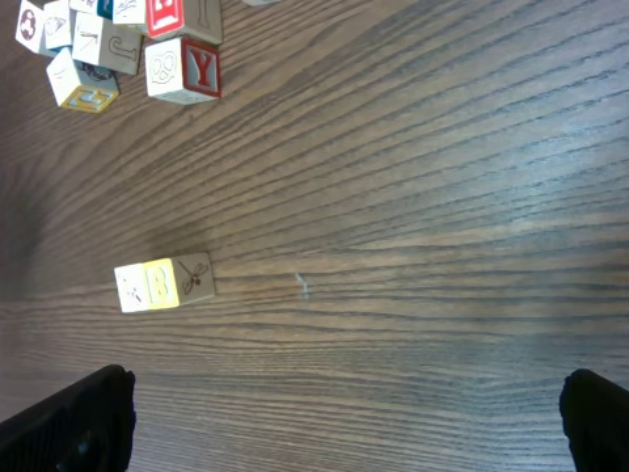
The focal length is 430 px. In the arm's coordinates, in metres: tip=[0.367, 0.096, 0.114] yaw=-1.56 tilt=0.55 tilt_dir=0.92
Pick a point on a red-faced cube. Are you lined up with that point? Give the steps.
Red-faced cube: pixel (181, 59)
Where the gripper would land: (471, 284)
Error right in the picture: about -0.159 m
Error up in the picture: about 0.118 m
Picture right, in the arm's axes = (cos(yaw), sin(yaw)) = (cos(-1.56), sin(-1.56)) = (0.011, -1.000)
Picture up, in the arm's axes = (-sin(yaw), cos(yaw)) = (1.000, 0.011)
Move = error right * picture right + error up * picture up = -0.159 * (0.011, -1.000) + 0.118 * (1.000, 0.011) = (0.116, 0.160) m
Target = tip + move = (0.367, 0.096) + (0.116, 0.160) = (0.483, 0.256) m
Length of the move = sqrt(0.116^2 + 0.160^2) = 0.198 m
Lined up (within 0.02 m)? 0.198 >= 0.02, so no
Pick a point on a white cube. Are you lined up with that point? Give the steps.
White cube: pixel (84, 87)
Where the gripper would land: (471, 284)
Error right in the picture: about -0.261 m
Error up in the picture: about 0.115 m
Picture right, in the arm's axes = (cos(yaw), sin(yaw)) = (cos(-1.56), sin(-1.56)) = (0.011, -1.000)
Picture up, in the arm's axes = (-sin(yaw), cos(yaw)) = (1.000, 0.011)
Move = error right * picture right + error up * picture up = -0.261 * (0.011, -1.000) + 0.115 * (1.000, 0.011) = (0.112, 0.262) m
Target = tip + move = (0.367, 0.096) + (0.112, 0.262) = (0.479, 0.358) m
Length of the move = sqrt(0.112^2 + 0.262^2) = 0.285 m
Lined up (within 0.02 m)? 0.285 >= 0.02, so no
